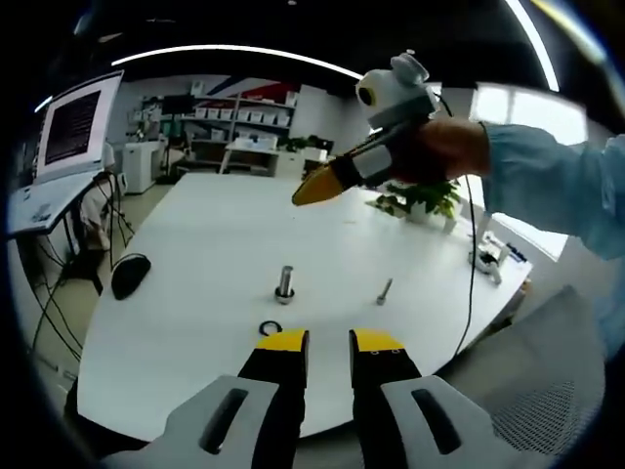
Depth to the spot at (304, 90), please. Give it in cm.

Approx. 451.0 cm

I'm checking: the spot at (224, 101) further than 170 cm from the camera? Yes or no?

Yes

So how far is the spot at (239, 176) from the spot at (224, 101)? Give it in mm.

Approx. 4861 mm

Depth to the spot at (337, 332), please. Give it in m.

Approx. 0.316 m

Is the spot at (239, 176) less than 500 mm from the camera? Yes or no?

No

